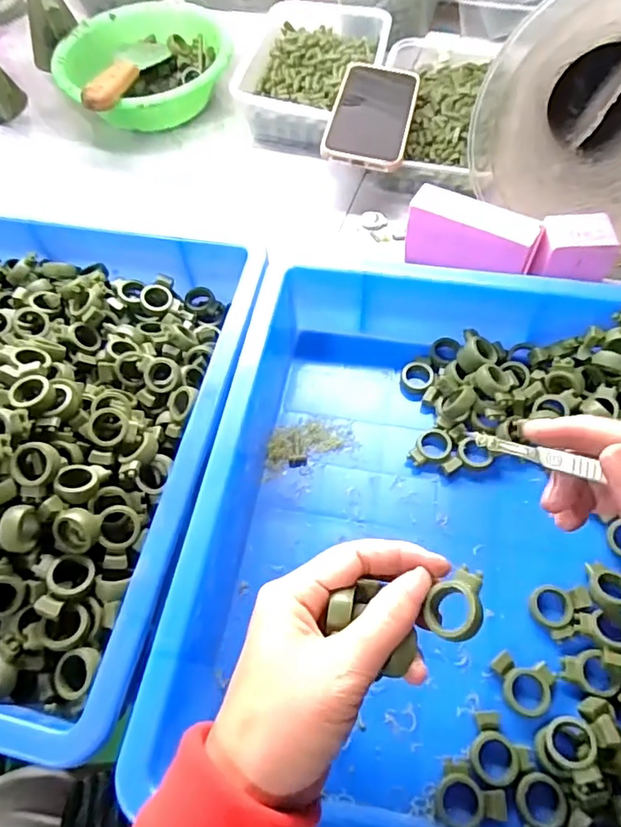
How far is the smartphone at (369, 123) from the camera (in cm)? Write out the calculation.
Edge pixels: (389, 68), (366, 169)
Physical size across the view ≈ 10.5 cm
Apparent size = √((389 - 366)² + (169 - 68)²) = 104 px
Focal length ≈ 540 px
Distance from the camera = focal length · physical size / apparent size = 540 · 10.5 / 104 = 54.5 cm
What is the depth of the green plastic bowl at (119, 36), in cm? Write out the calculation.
Edge pixels: (51, 62), (229, 62)
Physical size across the view ≈ 21.5 cm
Apparent size = 229 - 51 = 178 px
Distance from the camera = focal length · physical size / apparent size = 540 · 21.5 / 178 = 65.2 cm
